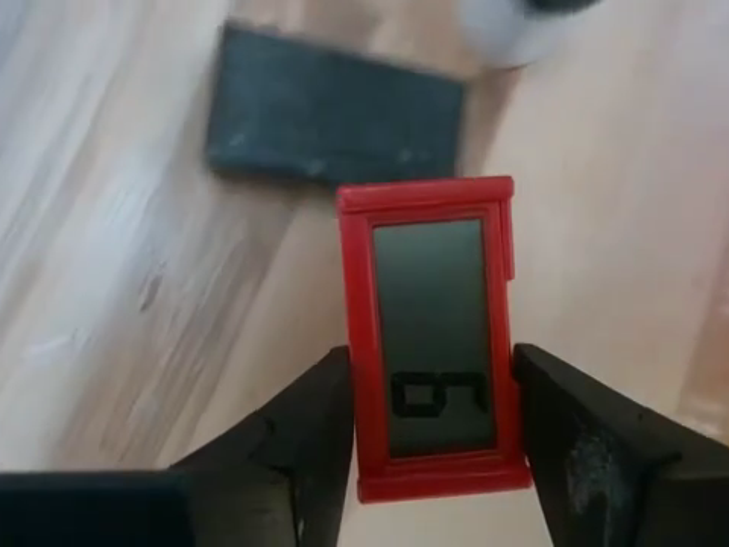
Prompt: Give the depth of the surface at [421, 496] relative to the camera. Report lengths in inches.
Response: 3.7 in.

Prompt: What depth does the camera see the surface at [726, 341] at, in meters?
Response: 0.155 m.

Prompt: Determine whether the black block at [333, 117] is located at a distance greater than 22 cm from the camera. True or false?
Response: False.

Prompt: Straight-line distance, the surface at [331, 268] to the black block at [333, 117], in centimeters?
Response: 3.9 cm.

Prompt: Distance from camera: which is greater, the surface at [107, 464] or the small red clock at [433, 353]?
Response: The surface at [107, 464].

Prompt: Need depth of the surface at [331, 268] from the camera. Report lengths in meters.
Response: 0.133 m.

